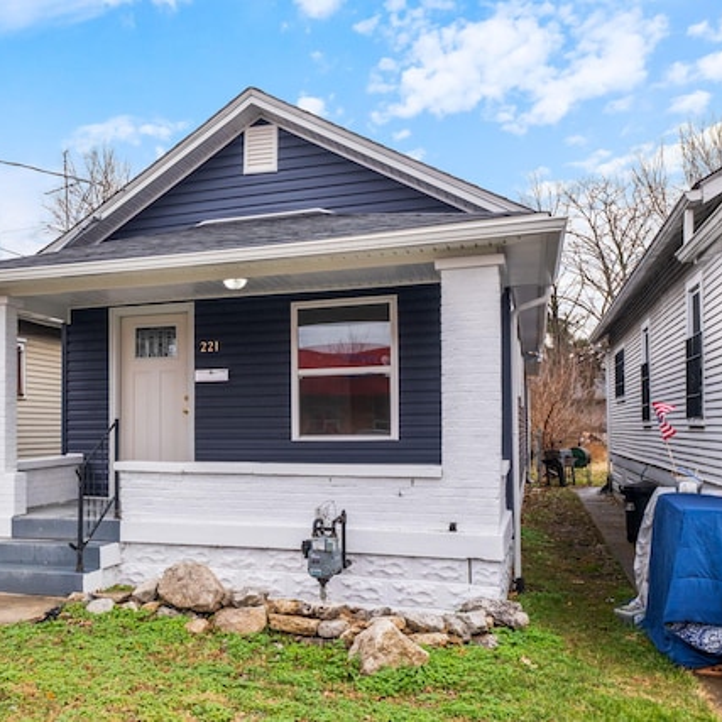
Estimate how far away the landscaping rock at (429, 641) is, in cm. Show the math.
Edges: (410, 638), (450, 638)
Physical size: about 26.0 cm
Size in pixels = 450 - 410 = 40 px
Focal length: about 760 px
Distance from the camera = focal length * physical size / size in pixels = 760 * 26.0 / 40 = 494.0 cm
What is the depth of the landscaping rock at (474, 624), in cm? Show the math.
Edges: (458, 618), (492, 618)
Physical size: about 22.3 cm
Size in pixels = 492 - 458 = 34 px
Distance from the camera = focal length * physical size / size in pixels = 760 * 22.3 / 34 = 498.5 cm
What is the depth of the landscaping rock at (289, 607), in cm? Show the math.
Edges: (268, 605), (309, 608)
Physical size: about 29.6 cm
Size in pixels = sqrt((309 - 268)^2 + (608 - 605)^2) = 41 px
Distance from the camera = focal length * physical size / size in pixels = 760 * 29.6 / 41 = 548.7 cm
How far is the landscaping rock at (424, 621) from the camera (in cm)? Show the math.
Edges: (405, 621), (444, 622)
Physical size: about 26.4 cm
Size in pixels = sqrt((444 - 405)^2 + (622 - 621)^2) = 39 px
Distance from the camera = focal length * physical size / size in pixels = 760 * 26.4 / 39 = 514.5 cm
